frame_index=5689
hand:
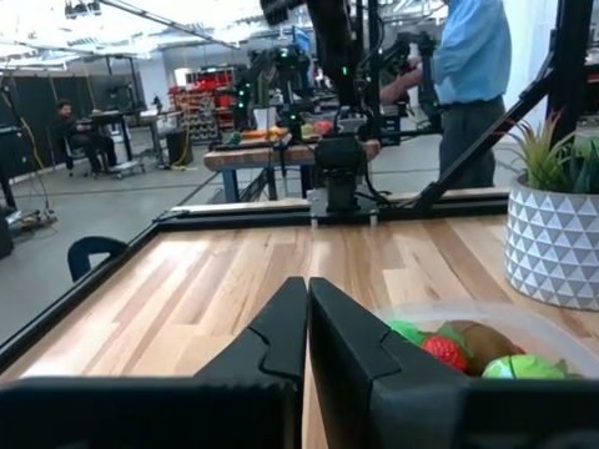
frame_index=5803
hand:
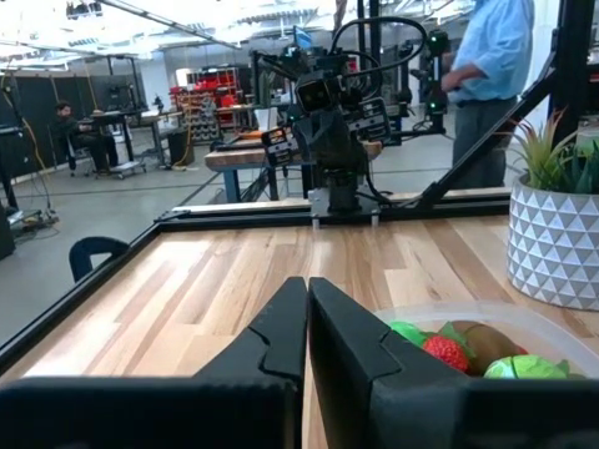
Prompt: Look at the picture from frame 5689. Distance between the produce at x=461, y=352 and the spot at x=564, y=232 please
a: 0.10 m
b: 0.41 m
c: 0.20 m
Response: c

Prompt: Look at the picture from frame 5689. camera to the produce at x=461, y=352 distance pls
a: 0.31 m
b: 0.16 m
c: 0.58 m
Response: a

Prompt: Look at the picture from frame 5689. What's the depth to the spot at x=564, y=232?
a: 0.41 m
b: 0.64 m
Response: a

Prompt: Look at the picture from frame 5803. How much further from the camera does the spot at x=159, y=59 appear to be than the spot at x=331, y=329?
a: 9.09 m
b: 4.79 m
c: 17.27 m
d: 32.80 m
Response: b

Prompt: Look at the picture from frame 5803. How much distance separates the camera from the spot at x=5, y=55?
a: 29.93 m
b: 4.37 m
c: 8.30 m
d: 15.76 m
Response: b

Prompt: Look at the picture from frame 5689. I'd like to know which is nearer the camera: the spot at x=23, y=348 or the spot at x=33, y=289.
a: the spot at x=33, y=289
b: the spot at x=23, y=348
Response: b

